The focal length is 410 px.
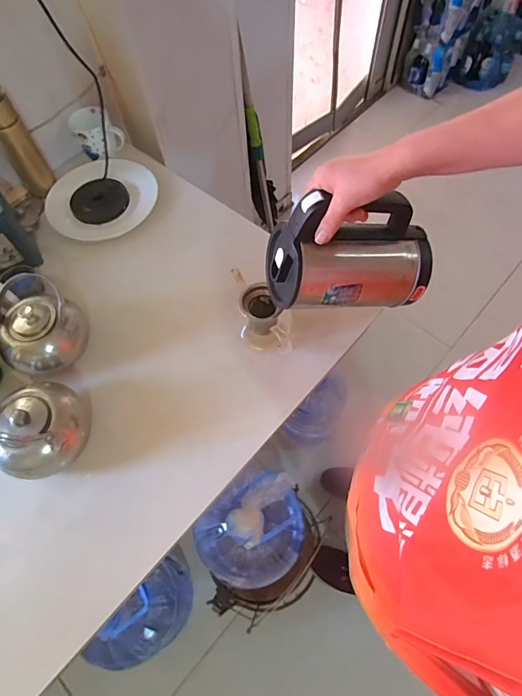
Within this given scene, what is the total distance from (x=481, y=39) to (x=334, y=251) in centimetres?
242.5

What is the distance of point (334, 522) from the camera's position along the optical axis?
1.283m

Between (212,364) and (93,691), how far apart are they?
103.9 cm

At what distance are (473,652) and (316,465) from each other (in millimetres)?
1158

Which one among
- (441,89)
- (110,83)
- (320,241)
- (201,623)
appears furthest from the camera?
(441,89)

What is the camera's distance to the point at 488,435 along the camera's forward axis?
0.875ft

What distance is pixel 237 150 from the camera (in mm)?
1262

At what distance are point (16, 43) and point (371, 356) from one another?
136.5 cm

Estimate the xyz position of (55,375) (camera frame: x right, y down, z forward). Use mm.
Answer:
(-351, 46, 703)

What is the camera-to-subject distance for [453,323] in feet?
5.418

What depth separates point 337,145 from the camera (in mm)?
2086

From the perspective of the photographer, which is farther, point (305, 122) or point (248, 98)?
point (305, 122)

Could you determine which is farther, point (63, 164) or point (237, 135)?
point (237, 135)

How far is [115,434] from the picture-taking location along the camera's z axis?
66.3 cm

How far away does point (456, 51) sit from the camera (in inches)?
85.04

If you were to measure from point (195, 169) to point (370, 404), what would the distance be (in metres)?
0.964

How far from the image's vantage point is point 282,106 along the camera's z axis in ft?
4.957

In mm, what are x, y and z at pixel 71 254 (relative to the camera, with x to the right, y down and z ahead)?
(-379, -187, 822)

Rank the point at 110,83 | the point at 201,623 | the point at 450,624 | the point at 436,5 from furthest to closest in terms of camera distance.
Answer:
the point at 436,5 → the point at 201,623 → the point at 110,83 → the point at 450,624

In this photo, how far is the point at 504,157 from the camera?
16.10 inches

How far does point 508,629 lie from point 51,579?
727 millimetres

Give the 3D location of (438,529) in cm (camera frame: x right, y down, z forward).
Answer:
(11.4, 11.7, 26.5)

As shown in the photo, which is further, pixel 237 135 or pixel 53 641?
pixel 237 135
